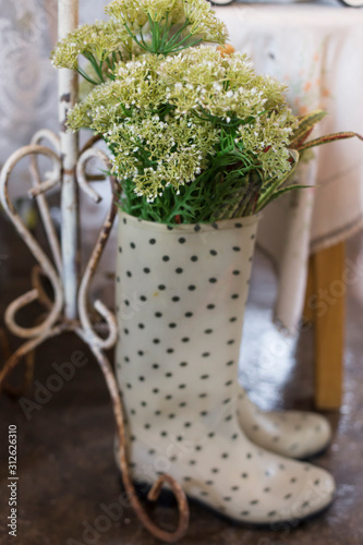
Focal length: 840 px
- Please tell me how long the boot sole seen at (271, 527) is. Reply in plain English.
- It's 28.2 cm long.
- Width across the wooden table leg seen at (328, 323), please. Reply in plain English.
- Around 5.9 cm across.
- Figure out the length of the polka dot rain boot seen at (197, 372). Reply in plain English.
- Around 40.3 cm long.
